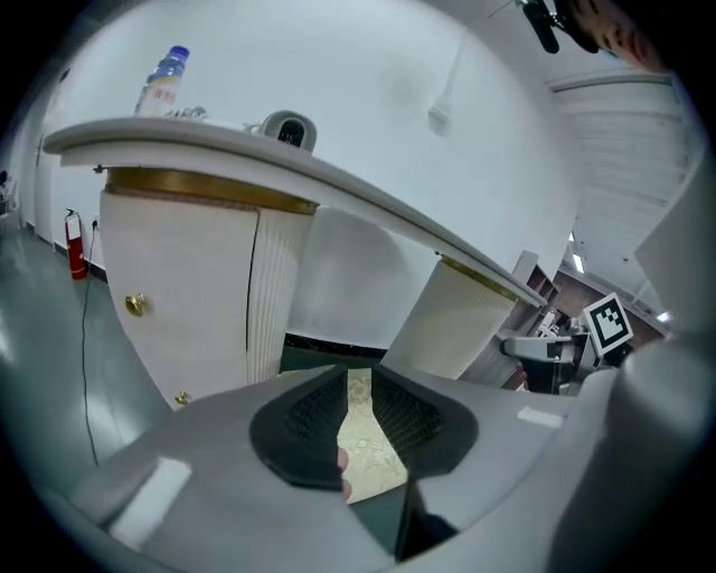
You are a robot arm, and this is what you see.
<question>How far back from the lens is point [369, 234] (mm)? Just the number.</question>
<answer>712</answer>
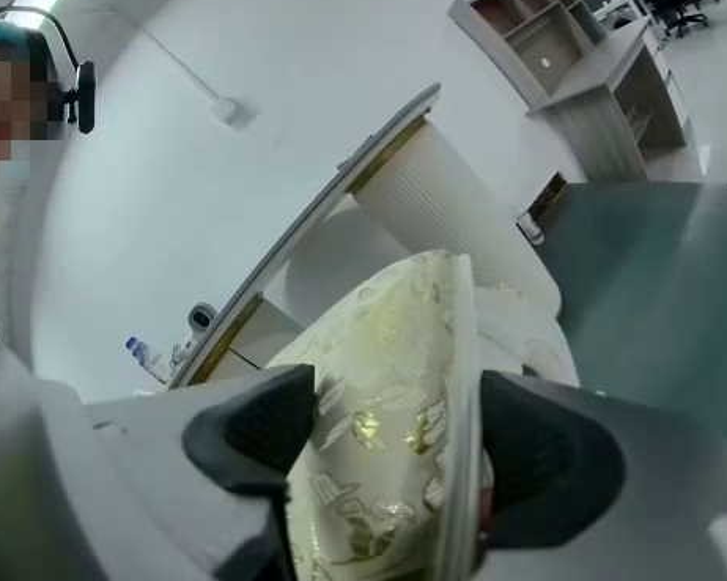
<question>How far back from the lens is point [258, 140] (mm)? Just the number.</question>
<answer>774</answer>
